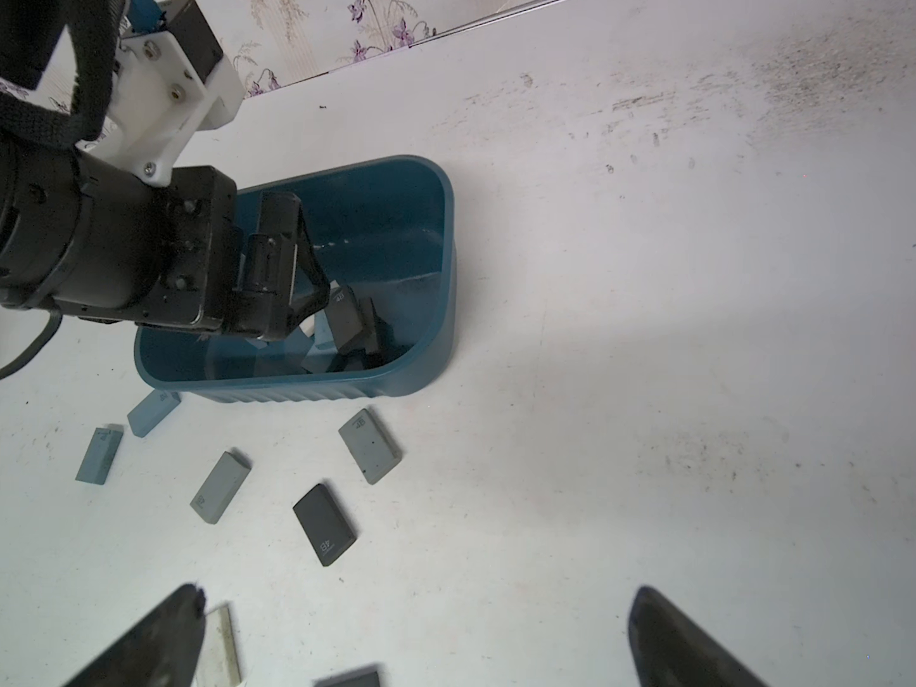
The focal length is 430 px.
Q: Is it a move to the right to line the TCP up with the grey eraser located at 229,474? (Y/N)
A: N.
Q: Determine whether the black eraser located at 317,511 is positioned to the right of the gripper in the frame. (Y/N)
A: N.
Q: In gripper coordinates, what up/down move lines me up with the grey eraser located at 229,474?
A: 12.4cm down.
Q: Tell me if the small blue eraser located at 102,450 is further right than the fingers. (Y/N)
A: N.
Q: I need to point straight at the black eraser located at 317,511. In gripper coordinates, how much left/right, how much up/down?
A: 6.3cm left; 12.2cm down.
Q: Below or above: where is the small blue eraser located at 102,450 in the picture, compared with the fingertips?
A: Above.
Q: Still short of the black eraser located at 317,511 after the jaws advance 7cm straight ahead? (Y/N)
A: Y.
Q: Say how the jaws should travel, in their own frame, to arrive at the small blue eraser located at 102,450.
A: 27.0cm left; 13.9cm down; 23.8cm forward.
